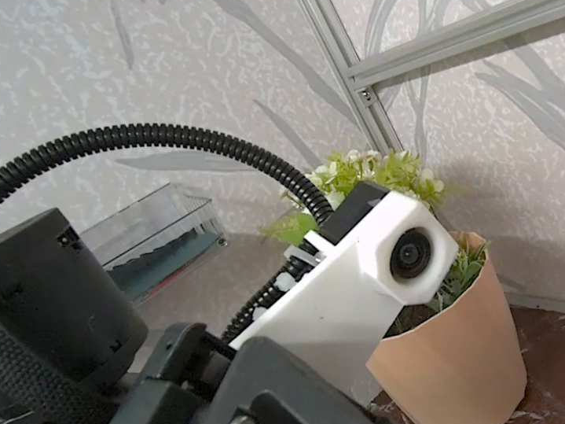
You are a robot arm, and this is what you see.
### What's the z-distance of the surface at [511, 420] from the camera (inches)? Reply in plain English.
The surface at [511, 420] has a depth from the camera of 22.7 inches.

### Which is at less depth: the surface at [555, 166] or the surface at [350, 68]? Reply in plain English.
In the depth comparison of the surface at [555, 166] and the surface at [350, 68], the closer one is the surface at [555, 166].

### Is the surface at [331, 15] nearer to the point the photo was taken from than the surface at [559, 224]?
No

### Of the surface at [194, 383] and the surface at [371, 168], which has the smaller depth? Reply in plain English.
Of the two, the surface at [194, 383] and the surface at [371, 168], the one nearest the camera is the surface at [194, 383].

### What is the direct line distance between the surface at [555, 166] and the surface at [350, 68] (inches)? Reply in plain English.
A straight line from the surface at [555, 166] to the surface at [350, 68] would be 13.1 inches long.

